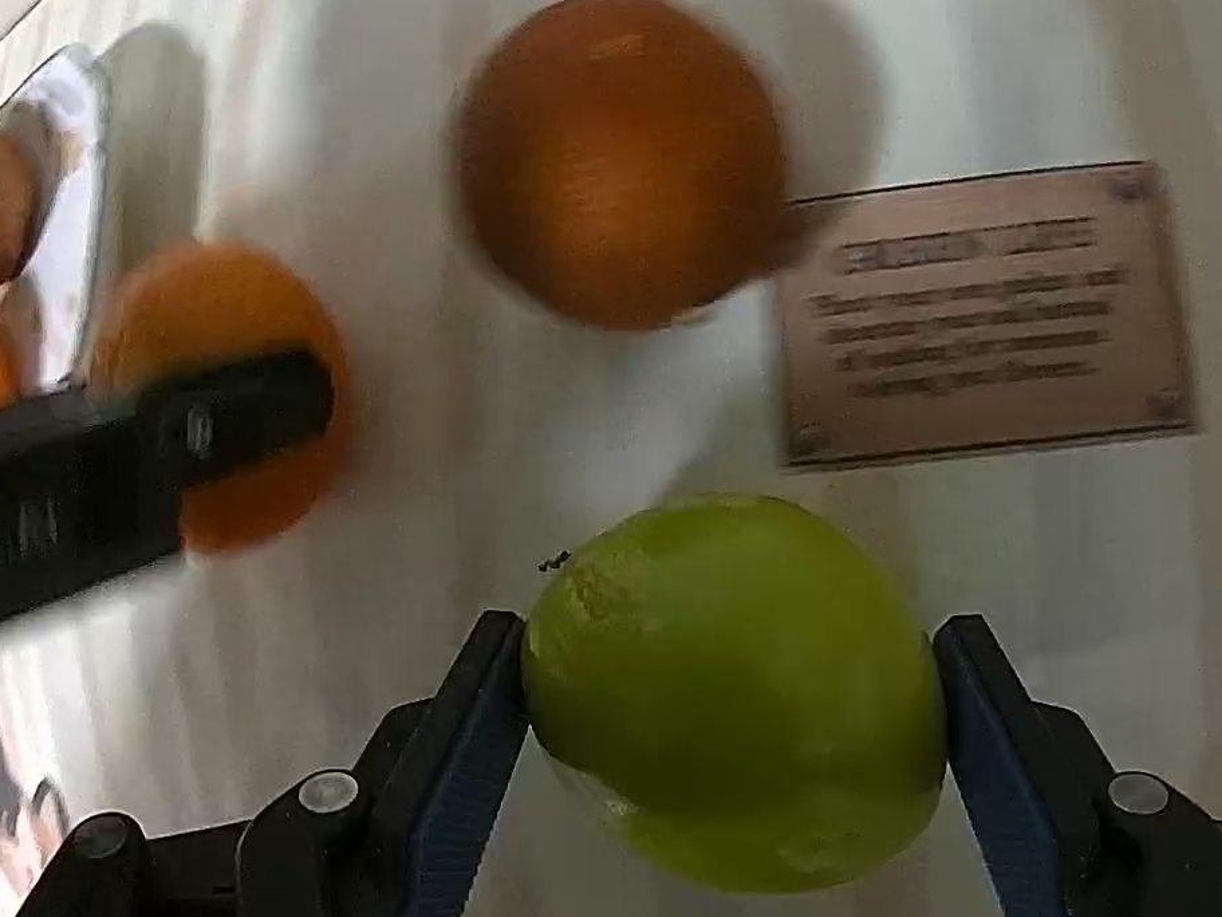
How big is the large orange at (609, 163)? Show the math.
True span ≈ 4.7 cm
Edge pixels: (472, 233), (765, 86)
Span in pixels = √((765 - 472)² + (233 - 86)²) = 328 px
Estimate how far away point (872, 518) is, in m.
0.136
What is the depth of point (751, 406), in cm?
14.3
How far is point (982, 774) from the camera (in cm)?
8.6
